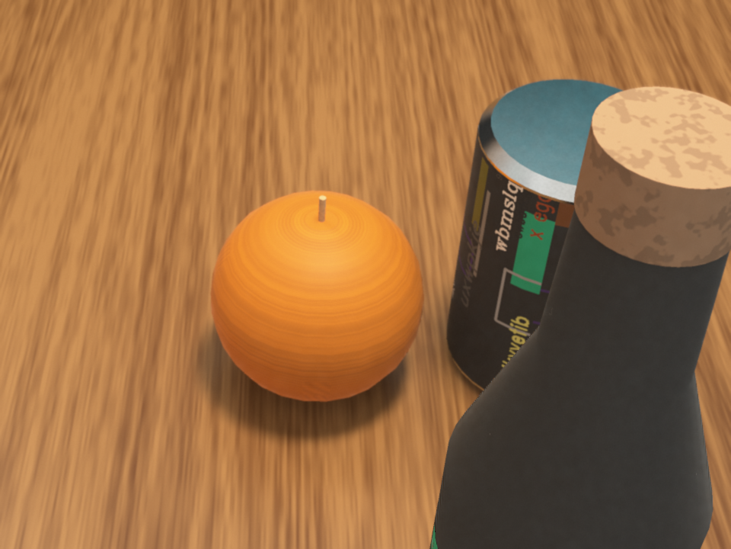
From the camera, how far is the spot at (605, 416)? Around 9.0 inches
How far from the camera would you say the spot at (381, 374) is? Around 17.1 inches
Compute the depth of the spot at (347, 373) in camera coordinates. Around 16.7 inches
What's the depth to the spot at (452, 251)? Around 20.9 inches
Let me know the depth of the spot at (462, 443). Around 10.2 inches
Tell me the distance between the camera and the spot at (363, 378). Around 16.9 inches
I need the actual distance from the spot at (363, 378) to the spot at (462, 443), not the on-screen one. Around 6.7 inches
